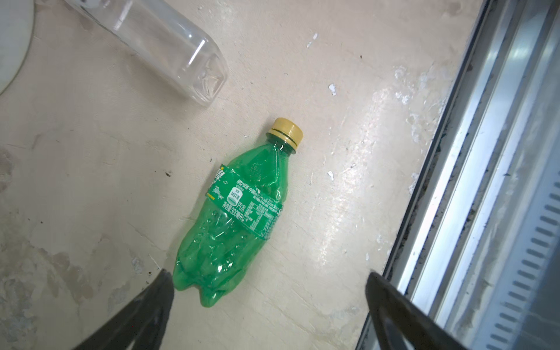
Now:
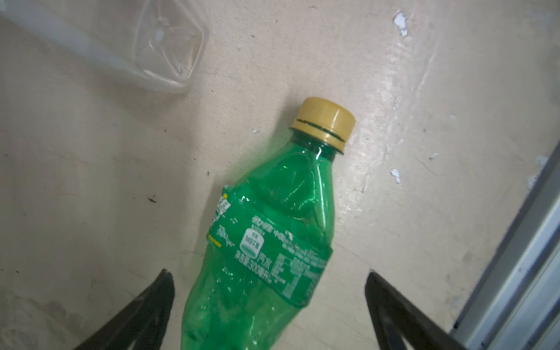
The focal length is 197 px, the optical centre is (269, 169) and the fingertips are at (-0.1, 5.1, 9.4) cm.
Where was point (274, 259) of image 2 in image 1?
[247, 205]
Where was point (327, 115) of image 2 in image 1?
[287, 127]
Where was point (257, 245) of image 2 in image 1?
[238, 197]
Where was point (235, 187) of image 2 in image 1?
[228, 165]
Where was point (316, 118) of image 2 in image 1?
[281, 128]
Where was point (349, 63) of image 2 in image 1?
[304, 105]
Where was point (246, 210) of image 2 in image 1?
[234, 176]
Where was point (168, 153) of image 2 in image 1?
[186, 143]
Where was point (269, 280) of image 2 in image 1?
[242, 219]
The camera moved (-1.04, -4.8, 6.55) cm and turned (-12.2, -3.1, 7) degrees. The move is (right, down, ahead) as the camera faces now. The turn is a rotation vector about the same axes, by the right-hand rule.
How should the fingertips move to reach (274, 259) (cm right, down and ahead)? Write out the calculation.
Match in image 1: (247, 205)
Lens distortion: small
Without the rotation = (247, 205) rotated by (12.2, 3.1, -7) degrees = (260, 164)
Parallax in y = 164 - 259 = -95 px
Pixels from centre = 164 - 169 = -5 px
Depth = (focal length · move down - pixels from centre · move ahead) / parallax = (197 · (-4.8) - (-5) · 6.55) / (-95) = (-945.6 - (-32.75)) / (-95) = -912.85 / (-95) = 9.6 cm
Right of the camera ≈ 0.3 cm
Down from the camera ≈ 4.2 cm
Offset = (right, down, depth) - fingertips = (0.3, 4.2, 9.6) - (-0.1, 5.1, 9.4) = (0.4, -0.9, 0.2) cm
Between the fingers? maybe
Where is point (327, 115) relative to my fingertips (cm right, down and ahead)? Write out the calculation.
Match in image 1: (287, 127)
Lens distortion: small, but non-square pixels can throw off triangulation
Estimated depth ≈ 9.5 cm
Right of the camera ≈ 2.8 cm
Down from the camera ≈ -2.4 cm
Offset = (right, down, depth) - fingertips = (2.8, -2.4, 9.5) - (-0.1, 5.1, 9.4) = (2.9, -7.5, 0.1) cm
Between the fingers? no
